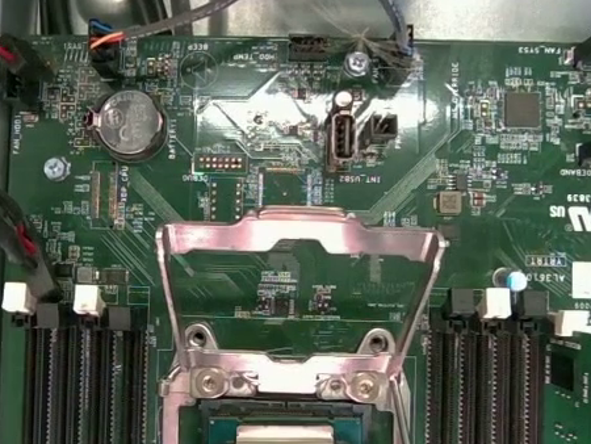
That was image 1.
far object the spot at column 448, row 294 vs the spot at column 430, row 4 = spot at column 430, row 4
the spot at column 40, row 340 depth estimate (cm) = 15.1
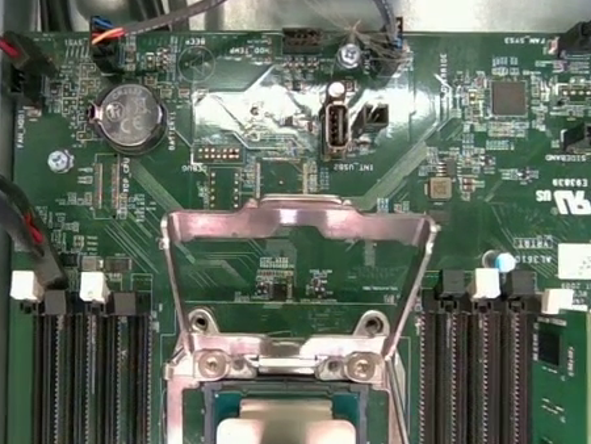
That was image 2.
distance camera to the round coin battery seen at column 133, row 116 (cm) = 16.3
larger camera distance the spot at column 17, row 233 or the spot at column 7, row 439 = spot at column 7, row 439
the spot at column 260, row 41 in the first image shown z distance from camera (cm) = 16.9
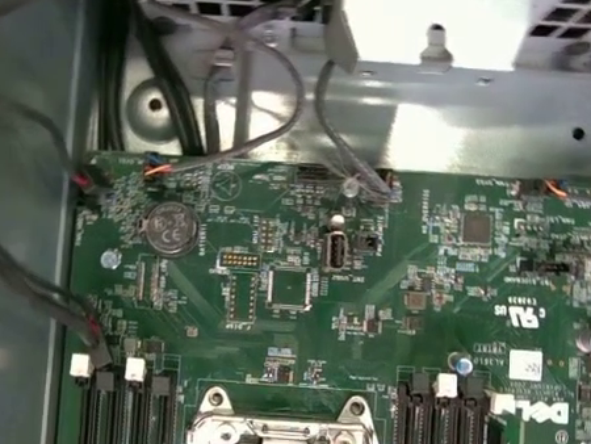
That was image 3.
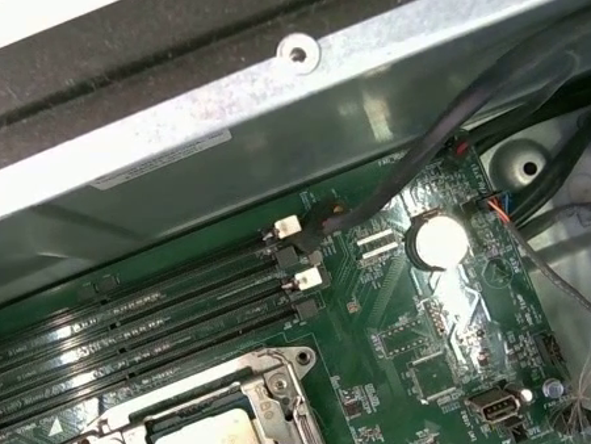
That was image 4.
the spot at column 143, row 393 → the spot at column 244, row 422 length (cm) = 4.2
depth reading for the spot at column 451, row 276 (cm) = 21.1
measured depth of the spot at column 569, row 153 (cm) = 23.2
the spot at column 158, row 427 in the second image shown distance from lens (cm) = 15.9
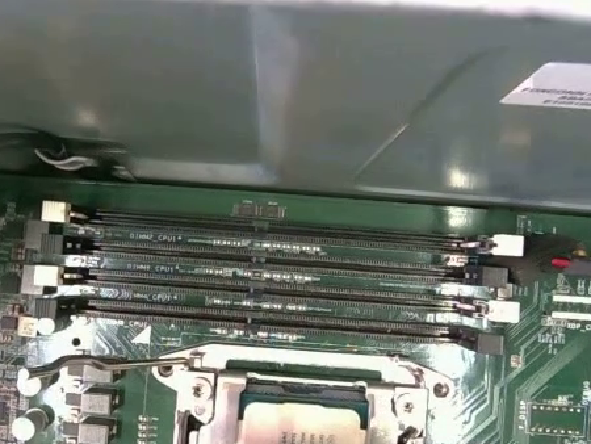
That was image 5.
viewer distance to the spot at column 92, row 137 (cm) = 14.1
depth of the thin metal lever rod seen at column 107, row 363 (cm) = 16.6
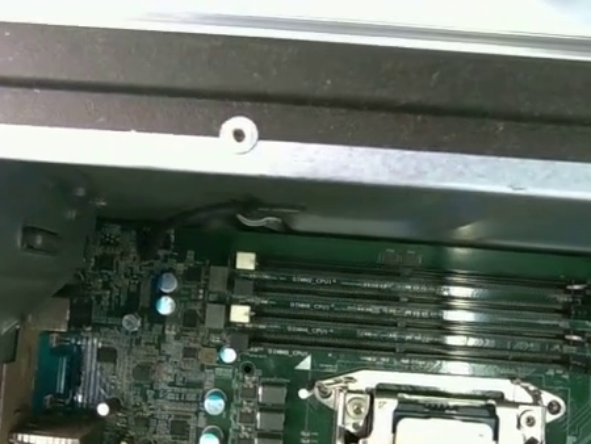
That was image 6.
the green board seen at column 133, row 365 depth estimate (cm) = 20.6
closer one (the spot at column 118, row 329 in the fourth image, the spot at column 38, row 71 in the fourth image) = spot at column 38, row 71 in the fourth image
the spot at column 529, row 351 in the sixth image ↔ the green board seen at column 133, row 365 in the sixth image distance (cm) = 16.3
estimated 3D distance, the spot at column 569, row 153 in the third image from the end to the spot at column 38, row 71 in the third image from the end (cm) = 22.7
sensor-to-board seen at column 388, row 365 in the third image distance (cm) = 20.6
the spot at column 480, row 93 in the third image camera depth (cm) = 23.5
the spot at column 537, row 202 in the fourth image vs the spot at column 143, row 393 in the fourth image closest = spot at column 143, row 393 in the fourth image
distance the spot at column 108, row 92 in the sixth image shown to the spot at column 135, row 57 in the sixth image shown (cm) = 0.6
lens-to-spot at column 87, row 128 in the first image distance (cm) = 15.7
